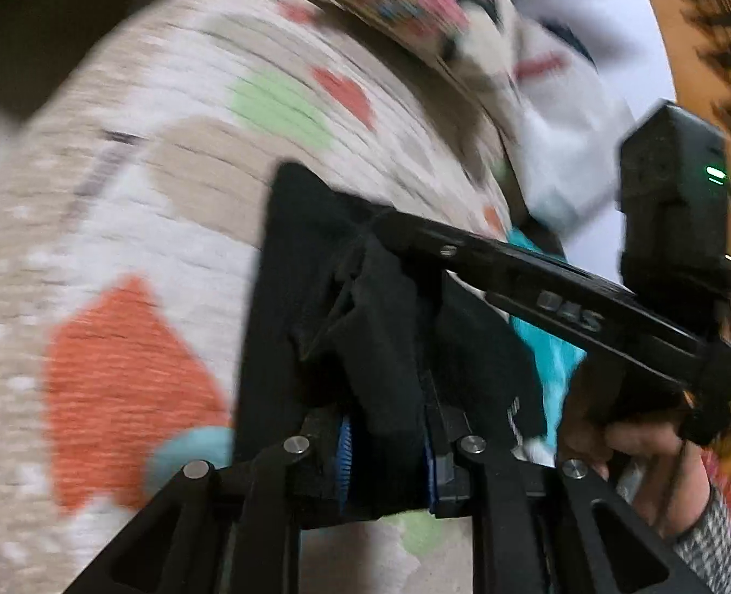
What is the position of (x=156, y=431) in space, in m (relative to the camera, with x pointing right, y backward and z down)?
(-0.083, -0.105, 0.053)

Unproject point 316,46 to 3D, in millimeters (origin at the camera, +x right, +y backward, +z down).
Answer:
(-58, -284, -269)

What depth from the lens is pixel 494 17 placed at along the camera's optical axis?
1.114 ft

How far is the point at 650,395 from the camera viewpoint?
8.9 centimetres

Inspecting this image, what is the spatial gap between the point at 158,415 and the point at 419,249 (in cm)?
13.1

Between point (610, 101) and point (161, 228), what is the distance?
2.433ft

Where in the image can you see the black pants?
(383, 339)

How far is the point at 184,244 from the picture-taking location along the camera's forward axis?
139mm

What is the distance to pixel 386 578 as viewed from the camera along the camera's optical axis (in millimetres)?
150

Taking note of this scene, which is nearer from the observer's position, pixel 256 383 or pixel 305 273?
pixel 256 383

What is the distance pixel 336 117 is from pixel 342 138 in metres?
0.025

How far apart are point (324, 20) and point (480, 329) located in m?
0.389

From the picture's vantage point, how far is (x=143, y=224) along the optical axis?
127 mm

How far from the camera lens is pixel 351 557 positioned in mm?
143

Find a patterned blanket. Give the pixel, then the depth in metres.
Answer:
(133,230), 0.122 metres

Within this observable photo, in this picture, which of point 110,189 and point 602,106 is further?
point 602,106

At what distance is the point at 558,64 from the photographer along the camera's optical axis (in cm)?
46.1

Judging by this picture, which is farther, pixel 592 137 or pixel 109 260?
pixel 592 137

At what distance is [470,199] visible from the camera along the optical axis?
0.493 m
